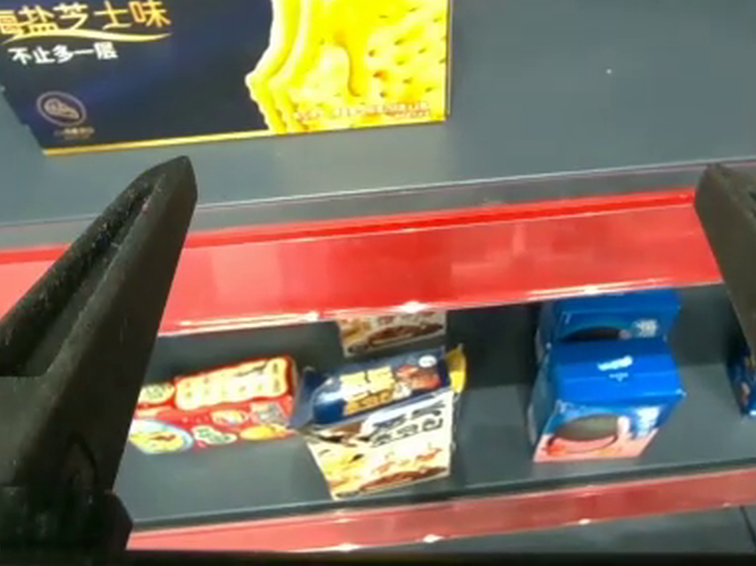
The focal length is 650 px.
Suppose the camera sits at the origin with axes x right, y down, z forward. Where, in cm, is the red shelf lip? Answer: -4.5, 26.5, 54.9
